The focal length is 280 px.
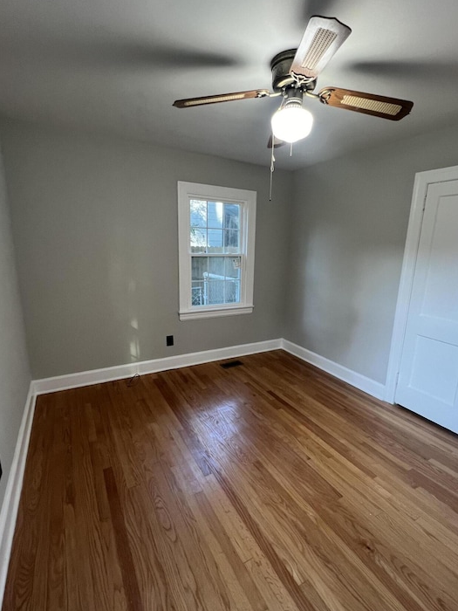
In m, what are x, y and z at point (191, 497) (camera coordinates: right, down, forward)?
(-0.22, 1.15, 1.69)

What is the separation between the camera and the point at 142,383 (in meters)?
3.10

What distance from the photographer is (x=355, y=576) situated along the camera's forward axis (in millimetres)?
1269

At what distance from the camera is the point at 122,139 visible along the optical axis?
111 inches

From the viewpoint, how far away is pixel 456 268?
7.15 feet

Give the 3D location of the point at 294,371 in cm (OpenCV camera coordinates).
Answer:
(81, 81, 342)

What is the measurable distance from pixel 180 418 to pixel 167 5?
2581 mm

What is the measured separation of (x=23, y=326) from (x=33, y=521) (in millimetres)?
1683

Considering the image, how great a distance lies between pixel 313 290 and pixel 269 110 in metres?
2.12

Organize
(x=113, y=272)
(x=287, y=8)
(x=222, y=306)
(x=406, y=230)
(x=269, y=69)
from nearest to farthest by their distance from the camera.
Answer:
1. (x=287, y=8)
2. (x=269, y=69)
3. (x=406, y=230)
4. (x=113, y=272)
5. (x=222, y=306)

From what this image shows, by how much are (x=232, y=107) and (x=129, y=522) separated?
2.68 metres

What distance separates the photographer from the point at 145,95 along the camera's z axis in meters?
1.94

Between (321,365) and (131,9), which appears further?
(321,365)

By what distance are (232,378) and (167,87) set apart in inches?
105

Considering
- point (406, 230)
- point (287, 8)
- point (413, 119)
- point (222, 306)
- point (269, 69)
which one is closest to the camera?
point (287, 8)

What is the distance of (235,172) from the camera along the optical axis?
339 centimetres

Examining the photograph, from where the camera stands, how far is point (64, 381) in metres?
2.94

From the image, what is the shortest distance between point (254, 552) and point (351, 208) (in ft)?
9.96

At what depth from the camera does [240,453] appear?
2061mm

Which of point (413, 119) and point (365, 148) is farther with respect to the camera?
point (365, 148)

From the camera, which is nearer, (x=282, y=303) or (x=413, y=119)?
(x=413, y=119)

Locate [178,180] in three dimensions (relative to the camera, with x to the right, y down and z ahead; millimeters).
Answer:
(-534, -1352, 3106)

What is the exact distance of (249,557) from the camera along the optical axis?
4.47 ft
